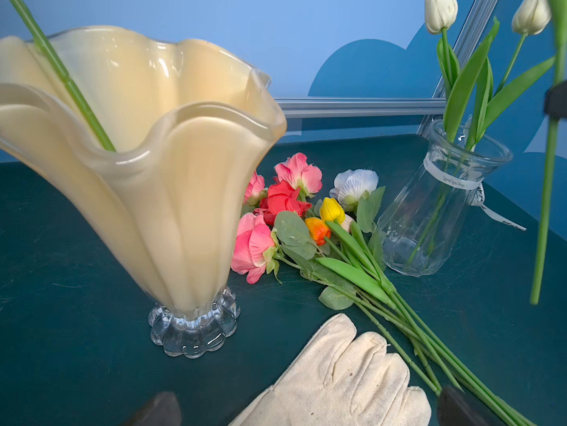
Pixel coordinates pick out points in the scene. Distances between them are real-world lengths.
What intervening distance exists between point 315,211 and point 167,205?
304mm

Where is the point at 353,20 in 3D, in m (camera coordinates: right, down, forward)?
(0.142, -0.351, 0.548)

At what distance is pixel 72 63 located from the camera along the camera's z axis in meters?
0.169

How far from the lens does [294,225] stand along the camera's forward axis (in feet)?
1.120

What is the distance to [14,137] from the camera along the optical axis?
0.124 m

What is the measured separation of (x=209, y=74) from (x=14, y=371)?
28.1 cm

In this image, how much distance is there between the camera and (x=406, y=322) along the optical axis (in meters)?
0.295

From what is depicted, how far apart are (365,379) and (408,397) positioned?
0.046m

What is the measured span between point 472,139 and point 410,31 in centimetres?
43.0

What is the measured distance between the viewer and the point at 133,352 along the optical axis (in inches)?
10.16

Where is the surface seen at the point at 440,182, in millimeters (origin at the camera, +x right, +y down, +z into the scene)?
(182, -32, 297)

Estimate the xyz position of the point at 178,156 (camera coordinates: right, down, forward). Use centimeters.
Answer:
(-4.5, -2.2, 12.3)

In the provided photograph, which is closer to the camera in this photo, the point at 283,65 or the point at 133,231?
the point at 133,231

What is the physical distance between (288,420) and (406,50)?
71.9 cm

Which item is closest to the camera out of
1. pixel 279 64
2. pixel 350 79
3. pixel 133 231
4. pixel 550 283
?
pixel 133 231

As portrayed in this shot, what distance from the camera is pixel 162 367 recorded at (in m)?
0.251

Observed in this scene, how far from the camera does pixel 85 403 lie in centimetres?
22.6

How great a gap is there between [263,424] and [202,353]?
84 mm

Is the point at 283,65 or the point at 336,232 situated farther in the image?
the point at 283,65

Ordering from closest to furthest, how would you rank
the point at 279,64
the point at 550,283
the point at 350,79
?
the point at 550,283 < the point at 279,64 < the point at 350,79

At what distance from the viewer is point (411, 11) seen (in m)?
0.581

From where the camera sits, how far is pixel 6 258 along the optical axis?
12.51 inches

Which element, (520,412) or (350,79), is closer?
(520,412)
